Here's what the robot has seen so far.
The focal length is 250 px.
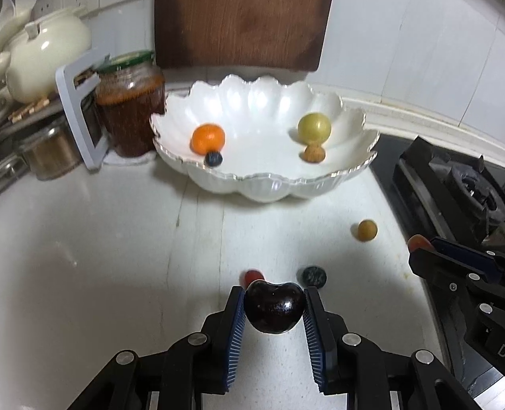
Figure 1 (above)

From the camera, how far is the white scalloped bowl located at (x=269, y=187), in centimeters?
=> 20.9 cm
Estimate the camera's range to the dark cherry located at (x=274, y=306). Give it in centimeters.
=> 10.3 cm
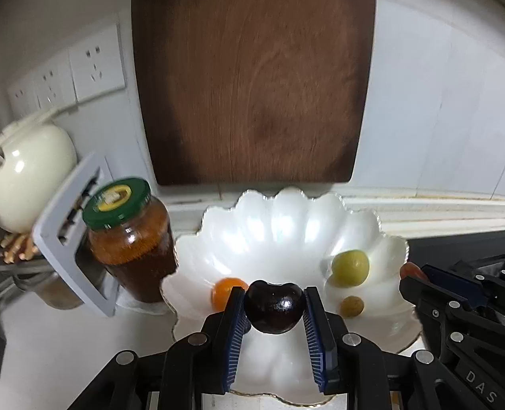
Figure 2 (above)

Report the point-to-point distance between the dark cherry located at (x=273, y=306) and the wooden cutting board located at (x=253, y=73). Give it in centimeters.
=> 23.3 cm
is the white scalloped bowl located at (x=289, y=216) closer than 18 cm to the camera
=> No
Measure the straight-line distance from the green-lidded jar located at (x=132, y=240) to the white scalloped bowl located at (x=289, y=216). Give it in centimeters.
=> 21.7 cm
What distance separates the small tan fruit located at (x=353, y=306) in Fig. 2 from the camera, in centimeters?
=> 24.3 cm
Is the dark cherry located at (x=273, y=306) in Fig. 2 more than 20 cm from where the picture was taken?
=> No
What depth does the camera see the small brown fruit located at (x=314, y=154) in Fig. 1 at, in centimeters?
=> 30.2 cm
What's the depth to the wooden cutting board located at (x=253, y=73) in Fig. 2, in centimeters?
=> 23.9 cm
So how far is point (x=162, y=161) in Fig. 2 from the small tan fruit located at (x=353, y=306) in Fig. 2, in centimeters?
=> 29.3 cm
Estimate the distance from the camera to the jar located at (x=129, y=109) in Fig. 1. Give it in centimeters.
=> 27.0 cm
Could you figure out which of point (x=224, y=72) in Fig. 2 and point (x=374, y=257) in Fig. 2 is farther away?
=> Point (x=374, y=257) in Fig. 2
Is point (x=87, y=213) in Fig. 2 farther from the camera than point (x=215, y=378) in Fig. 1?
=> Yes
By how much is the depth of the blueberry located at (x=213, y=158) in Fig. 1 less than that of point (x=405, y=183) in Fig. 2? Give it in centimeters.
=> 6.3 cm
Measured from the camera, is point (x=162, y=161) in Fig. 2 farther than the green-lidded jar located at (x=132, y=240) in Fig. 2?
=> Yes
